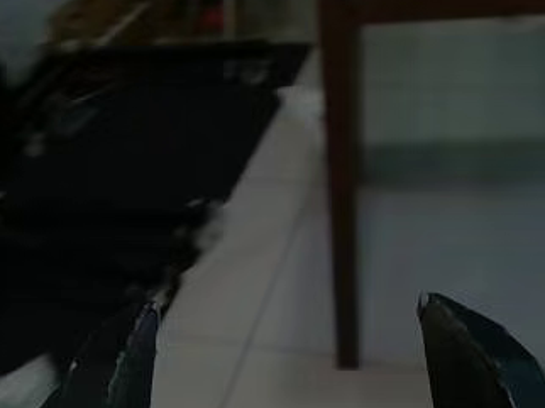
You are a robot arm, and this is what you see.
At what distance from the camera does the spot at (363, 356) appear?
That's 1179 mm.

What's the depth of the spot at (523, 368) in this frame?
It's 85 mm away.

Ranking the spot at (237, 398) and the spot at (119, 403) by distance from the camera, which comes out farther?
The spot at (237, 398), by depth.

